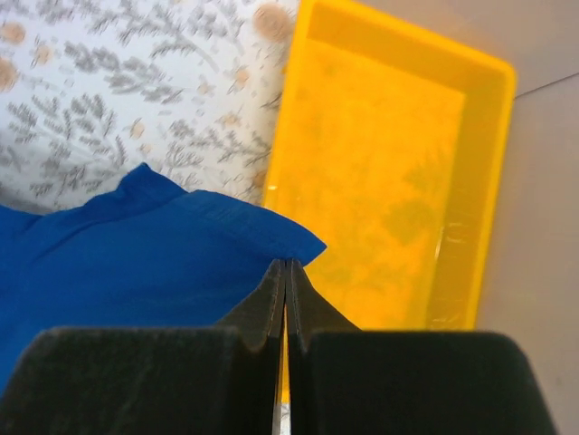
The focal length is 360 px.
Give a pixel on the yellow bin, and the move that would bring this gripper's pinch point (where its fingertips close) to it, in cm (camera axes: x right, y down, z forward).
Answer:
[412, 38], offset (12.0, -19.7, 19.4)

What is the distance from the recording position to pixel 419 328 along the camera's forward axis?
42.4 cm

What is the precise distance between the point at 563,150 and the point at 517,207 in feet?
0.229

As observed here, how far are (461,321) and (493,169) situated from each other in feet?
0.542

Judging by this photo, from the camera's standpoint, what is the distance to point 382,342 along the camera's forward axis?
0.033 meters

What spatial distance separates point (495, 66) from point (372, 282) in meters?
0.265

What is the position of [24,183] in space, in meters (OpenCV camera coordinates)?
(-0.235, -0.034, 0.311)

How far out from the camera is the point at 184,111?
0.347 metres

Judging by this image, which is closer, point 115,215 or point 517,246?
point 115,215

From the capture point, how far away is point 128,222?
270mm

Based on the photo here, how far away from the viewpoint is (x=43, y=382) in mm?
31

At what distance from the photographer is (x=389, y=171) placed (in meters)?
0.409

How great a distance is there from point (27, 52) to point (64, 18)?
0.044 meters

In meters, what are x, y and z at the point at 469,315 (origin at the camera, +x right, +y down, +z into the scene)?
(0.190, 0.099, 0.372)

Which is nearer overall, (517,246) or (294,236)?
(294,236)

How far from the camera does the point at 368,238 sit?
404mm

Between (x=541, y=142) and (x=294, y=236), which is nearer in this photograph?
(x=294, y=236)

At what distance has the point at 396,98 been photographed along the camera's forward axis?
408 mm
